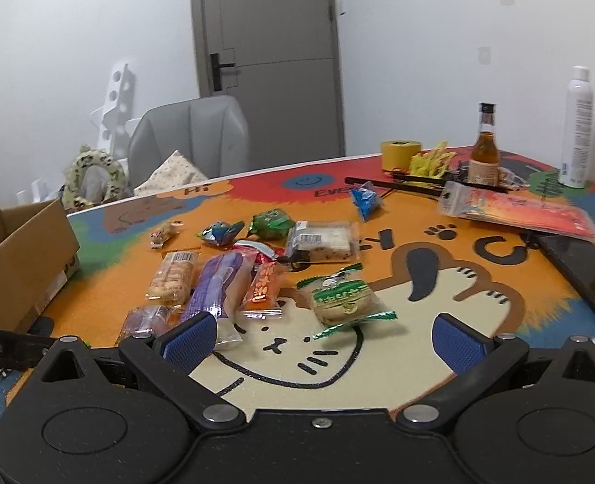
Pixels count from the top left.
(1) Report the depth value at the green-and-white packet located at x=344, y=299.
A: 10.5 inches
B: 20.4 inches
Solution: A
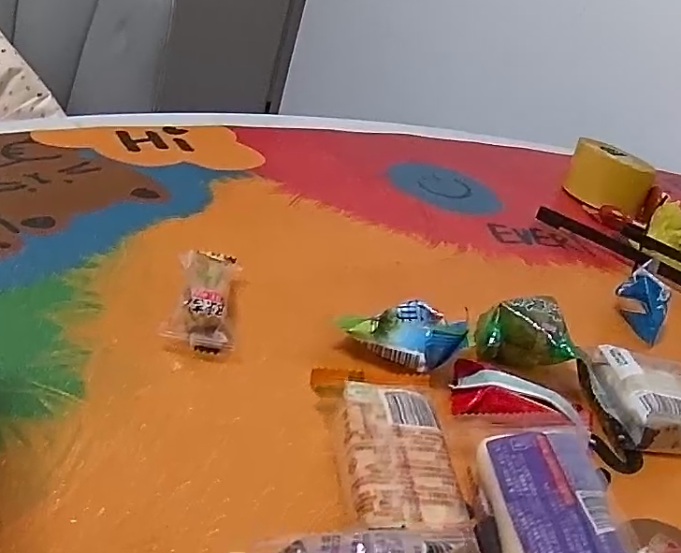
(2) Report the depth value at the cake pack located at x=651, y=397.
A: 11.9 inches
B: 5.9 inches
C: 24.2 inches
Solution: A
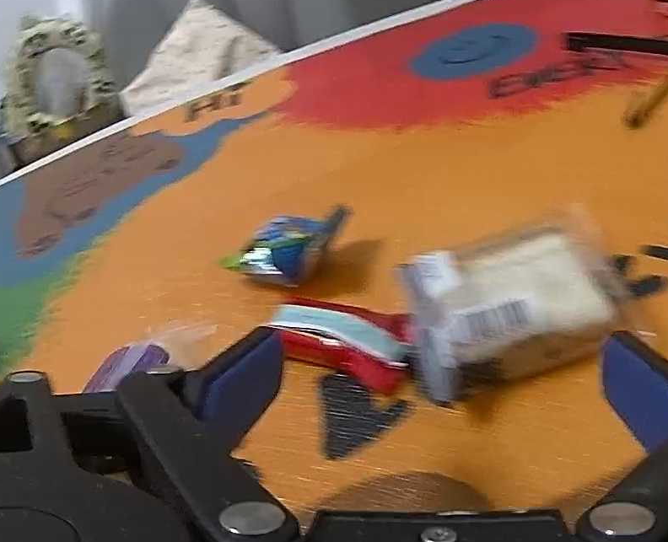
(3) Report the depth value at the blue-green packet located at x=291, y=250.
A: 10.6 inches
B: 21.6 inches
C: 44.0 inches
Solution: A
